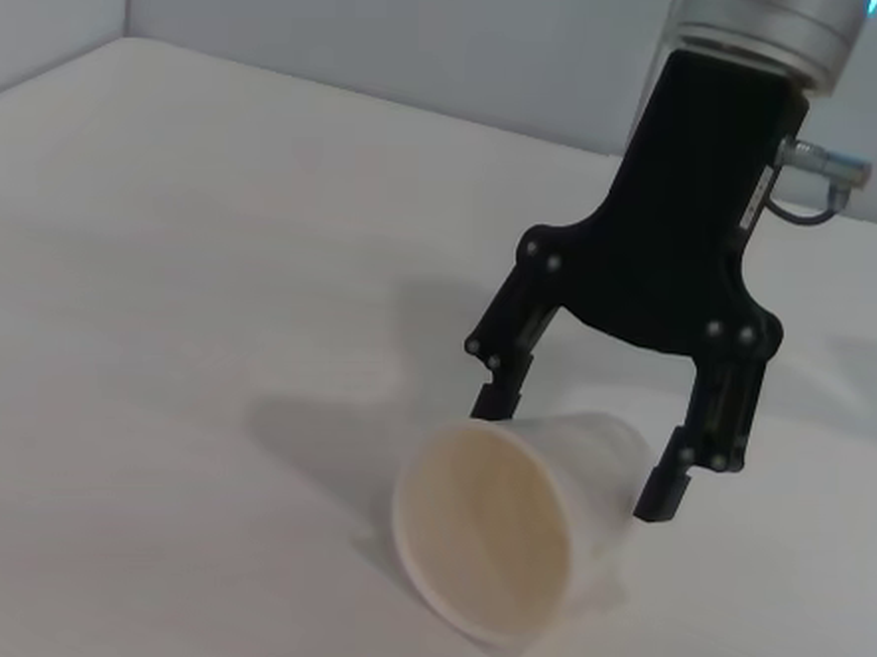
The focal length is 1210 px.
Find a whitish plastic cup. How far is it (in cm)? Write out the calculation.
Position in the image: (510, 511)
Opposite edges: (396, 540), (629, 527)
Span in the image = √((629 − 396)² + (540 − 527)²) = 233 px
Physical span ≈ 8.0 cm
Depth = focal length × physical span ÷ span in the image = 1210 × 8.0 ÷ 233 = 41.5 cm
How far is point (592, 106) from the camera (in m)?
0.84
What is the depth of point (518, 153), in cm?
83.7
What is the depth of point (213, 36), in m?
0.90
